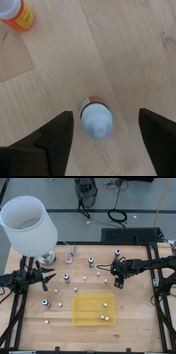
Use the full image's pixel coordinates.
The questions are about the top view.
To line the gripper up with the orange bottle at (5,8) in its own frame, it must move 64 mm up.
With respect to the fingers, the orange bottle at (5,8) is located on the left.
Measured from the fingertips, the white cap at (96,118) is 27 mm away.
